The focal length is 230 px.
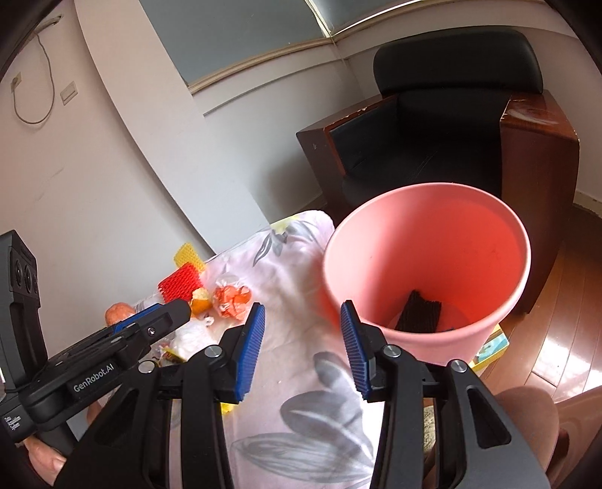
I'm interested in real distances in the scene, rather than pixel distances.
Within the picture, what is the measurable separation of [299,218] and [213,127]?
0.883m

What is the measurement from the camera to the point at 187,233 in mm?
961

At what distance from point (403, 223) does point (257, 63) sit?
3.664 feet

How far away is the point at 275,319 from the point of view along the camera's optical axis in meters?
0.265

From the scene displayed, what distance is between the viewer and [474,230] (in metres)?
0.238

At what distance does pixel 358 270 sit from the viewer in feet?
0.975

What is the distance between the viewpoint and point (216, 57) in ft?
2.564

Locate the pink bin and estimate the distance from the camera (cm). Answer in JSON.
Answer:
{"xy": [489, 327], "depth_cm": 11.5}

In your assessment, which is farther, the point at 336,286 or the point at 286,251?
the point at 286,251

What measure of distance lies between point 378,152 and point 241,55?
0.845m

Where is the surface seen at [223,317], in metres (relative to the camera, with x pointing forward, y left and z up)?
(0.292, 0.106, -0.094)

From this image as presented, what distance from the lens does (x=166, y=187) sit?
75.5cm

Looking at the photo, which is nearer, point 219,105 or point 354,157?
point 354,157

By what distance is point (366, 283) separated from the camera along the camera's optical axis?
1.024 ft

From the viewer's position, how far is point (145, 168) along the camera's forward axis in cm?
76.3

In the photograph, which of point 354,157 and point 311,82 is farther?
point 311,82

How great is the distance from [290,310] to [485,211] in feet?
0.858

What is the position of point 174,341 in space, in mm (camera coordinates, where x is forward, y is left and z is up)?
(224, 148, -108)
